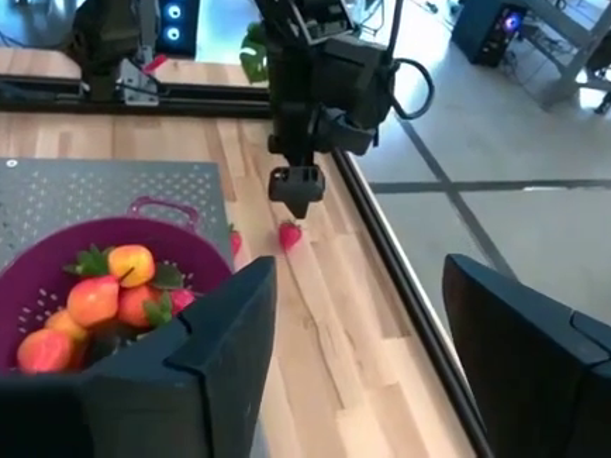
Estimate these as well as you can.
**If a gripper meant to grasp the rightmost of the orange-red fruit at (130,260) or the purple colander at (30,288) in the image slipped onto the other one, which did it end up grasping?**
the purple colander

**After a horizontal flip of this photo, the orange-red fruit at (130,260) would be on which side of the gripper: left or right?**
right

